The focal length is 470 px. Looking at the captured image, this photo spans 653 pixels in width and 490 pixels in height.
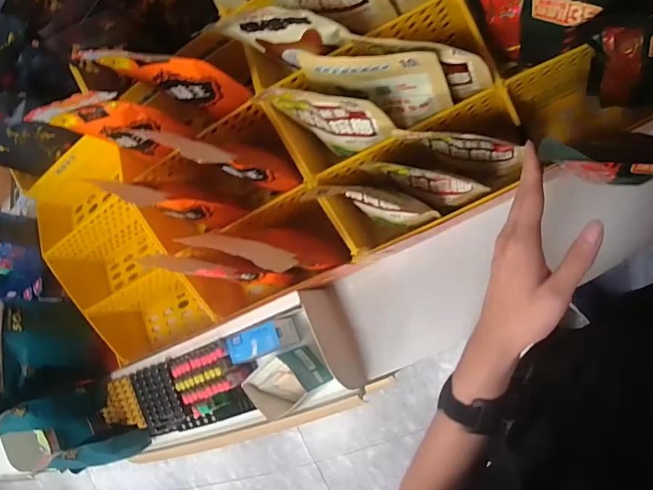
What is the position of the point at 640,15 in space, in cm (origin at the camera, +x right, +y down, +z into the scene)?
(33.1, -24.5, 37.5)

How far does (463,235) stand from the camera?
63.7cm

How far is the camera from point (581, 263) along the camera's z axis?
288 mm

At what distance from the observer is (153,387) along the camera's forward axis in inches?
28.83

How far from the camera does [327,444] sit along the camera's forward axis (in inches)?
63.94

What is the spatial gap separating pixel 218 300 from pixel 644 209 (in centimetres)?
67.4

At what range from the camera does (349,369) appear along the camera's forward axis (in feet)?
2.29

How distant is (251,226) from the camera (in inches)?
24.38

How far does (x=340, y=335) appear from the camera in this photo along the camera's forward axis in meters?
0.71

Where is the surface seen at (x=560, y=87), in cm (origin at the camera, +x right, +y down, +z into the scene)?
(31.2, -21.1, 55.0)

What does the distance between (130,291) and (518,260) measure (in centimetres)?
63.9

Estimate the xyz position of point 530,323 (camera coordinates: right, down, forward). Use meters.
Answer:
(0.144, 0.060, 0.312)

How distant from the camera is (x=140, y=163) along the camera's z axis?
60.8cm

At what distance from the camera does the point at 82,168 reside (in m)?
0.72
